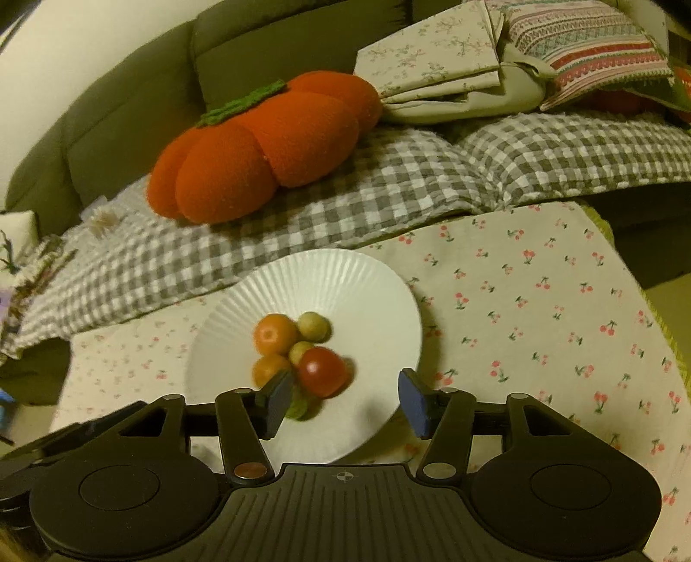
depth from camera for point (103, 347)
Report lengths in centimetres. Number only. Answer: 40.7
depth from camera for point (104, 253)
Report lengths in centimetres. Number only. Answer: 46.1
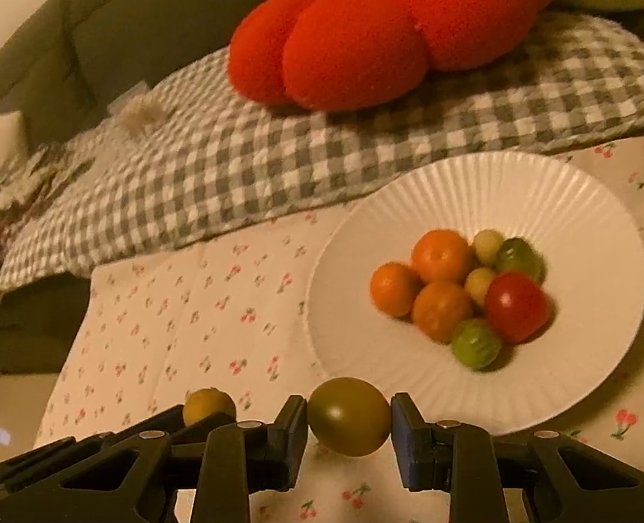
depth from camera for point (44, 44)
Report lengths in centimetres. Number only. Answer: 95.7
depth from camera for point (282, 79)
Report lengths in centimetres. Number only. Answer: 39.3
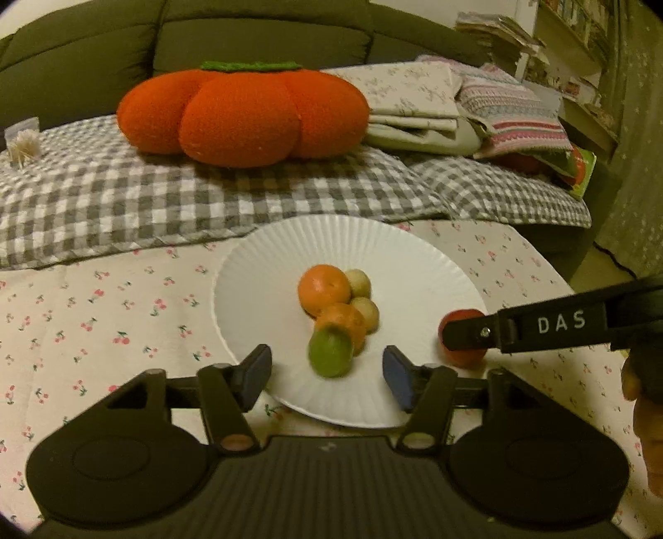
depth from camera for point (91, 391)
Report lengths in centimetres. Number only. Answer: 16.4
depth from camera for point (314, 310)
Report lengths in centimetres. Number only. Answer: 23.3
